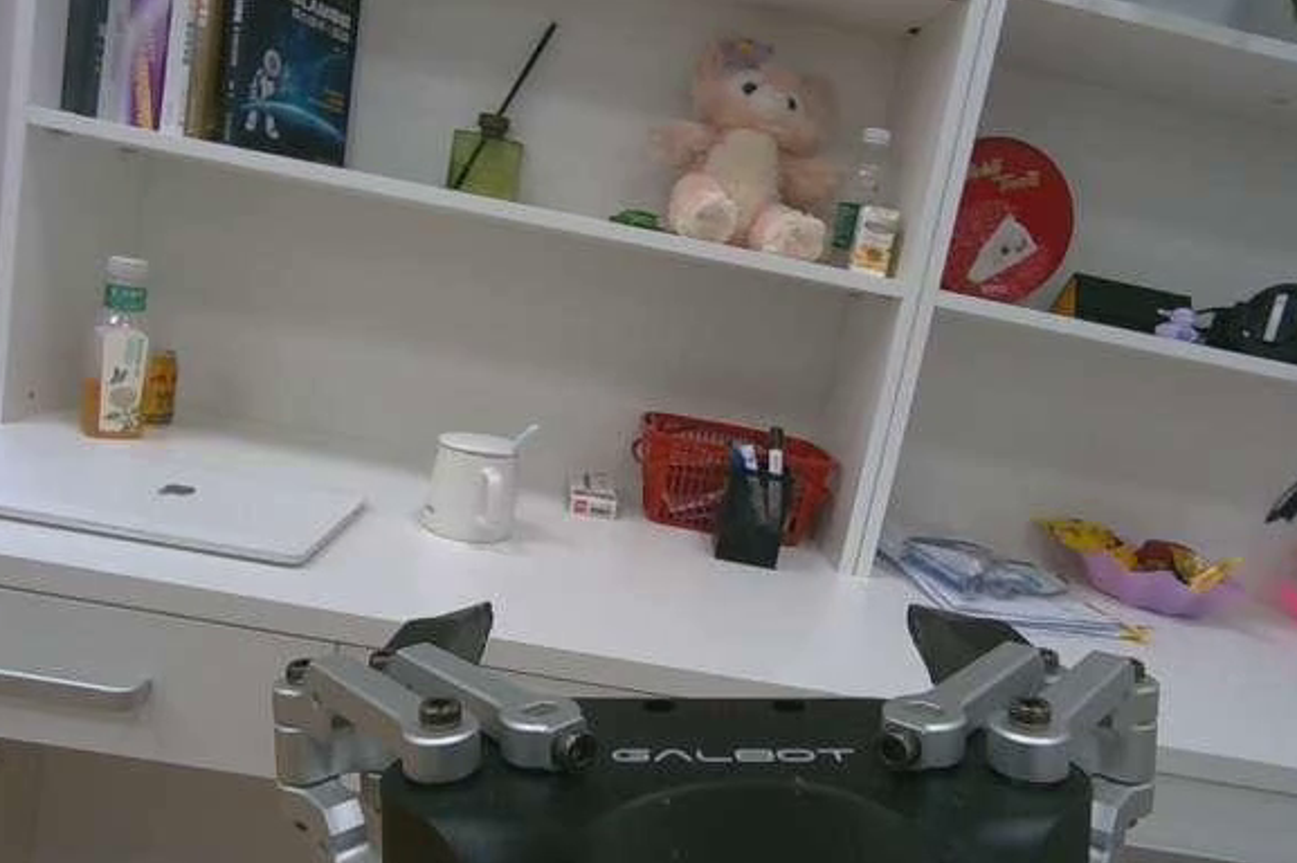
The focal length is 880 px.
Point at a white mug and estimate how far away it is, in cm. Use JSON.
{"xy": [473, 484], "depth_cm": 87.0}
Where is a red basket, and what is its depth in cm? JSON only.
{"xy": [684, 477], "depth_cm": 107.4}
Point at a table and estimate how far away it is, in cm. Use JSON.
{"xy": [626, 580], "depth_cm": 86.7}
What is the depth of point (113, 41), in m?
0.972
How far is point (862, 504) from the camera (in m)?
1.022
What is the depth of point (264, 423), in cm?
120.0
